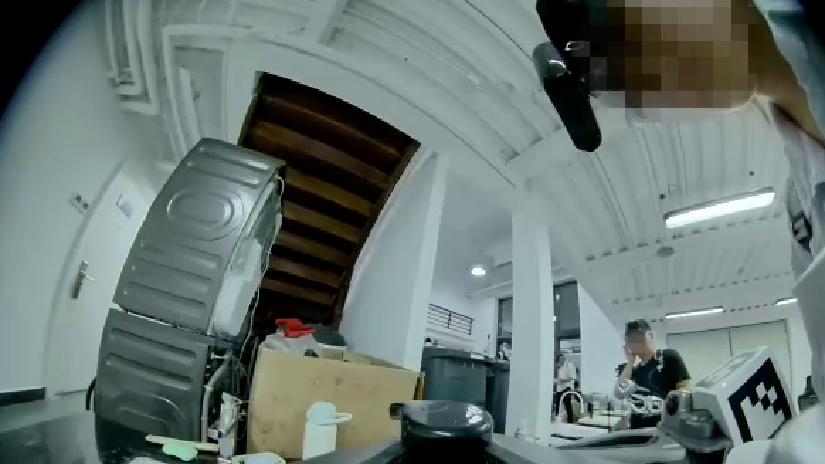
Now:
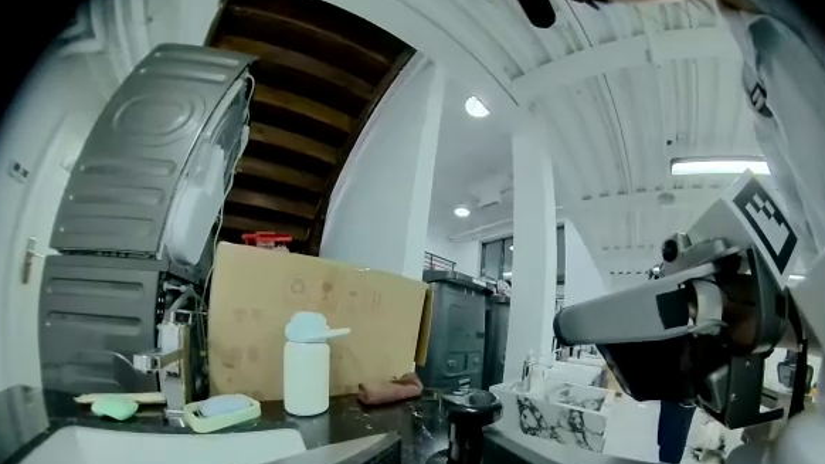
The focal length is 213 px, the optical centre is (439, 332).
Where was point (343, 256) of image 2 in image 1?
[361, 325]
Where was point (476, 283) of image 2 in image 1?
[474, 357]
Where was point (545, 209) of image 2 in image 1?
[540, 282]
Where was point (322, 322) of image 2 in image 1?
[332, 410]
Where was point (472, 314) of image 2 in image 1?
[472, 384]
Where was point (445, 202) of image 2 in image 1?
[462, 262]
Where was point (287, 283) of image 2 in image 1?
[309, 378]
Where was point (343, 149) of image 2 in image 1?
[363, 230]
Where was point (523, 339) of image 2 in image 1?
[521, 408]
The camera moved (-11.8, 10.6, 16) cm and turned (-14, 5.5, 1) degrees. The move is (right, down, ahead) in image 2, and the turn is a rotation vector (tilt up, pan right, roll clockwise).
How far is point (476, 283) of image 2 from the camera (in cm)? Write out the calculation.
In image 1: (474, 357)
Lens distortion: small
Without the rotation = (474, 357) rotated by (14, -5.5, -1) degrees = (453, 304)
Disparity in x = 453 - 476 = -23 px
Pixels from centre = 453 - 439 = 14 px
Depth = (focal length * move right - pixels from centre * move ahead) / disparity = (213 * (-11.8) - 14 * 16) / (-23) = (-2513.4 - 224) / (-23) = -2737.4 / (-23) = 119.0 cm
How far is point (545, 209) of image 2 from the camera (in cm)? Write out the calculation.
In image 1: (540, 282)
Lens distortion: too large to triangulate
Depth ≈ 123.5 cm
